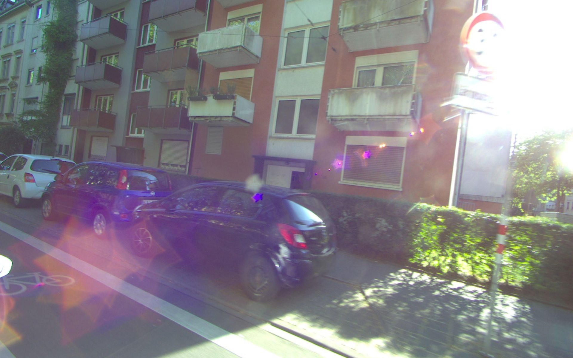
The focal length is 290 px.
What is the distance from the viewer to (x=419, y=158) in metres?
9.10

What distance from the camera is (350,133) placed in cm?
1029

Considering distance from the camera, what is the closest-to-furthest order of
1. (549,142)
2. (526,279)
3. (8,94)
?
(526,279) < (8,94) < (549,142)

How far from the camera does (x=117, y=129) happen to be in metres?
18.8

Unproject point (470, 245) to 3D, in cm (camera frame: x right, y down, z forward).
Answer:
(359, 111, 579)

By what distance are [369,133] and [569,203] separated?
7079 cm

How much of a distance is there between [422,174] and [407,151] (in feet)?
2.70

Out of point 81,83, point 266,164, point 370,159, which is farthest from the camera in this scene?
point 81,83

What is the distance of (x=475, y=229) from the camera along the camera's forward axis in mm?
5839

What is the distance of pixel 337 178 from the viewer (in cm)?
1045

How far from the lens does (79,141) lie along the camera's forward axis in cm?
2064

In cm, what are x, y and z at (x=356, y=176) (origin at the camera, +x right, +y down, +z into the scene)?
(238, -36, 1015)

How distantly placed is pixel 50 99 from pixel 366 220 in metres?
25.3

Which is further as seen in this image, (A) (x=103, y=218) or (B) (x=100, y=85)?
(B) (x=100, y=85)

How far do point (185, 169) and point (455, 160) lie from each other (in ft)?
39.9

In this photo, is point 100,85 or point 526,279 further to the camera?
point 100,85

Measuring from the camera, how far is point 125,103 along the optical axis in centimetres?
1853

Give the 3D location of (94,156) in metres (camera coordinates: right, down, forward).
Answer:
(-13.34, -2.03, 20.32)

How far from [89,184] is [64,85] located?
21254 millimetres

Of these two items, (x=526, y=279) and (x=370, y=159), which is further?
(x=370, y=159)

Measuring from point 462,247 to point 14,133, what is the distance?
3003cm

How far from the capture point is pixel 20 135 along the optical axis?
22.2m

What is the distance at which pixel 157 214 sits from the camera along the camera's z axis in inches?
193
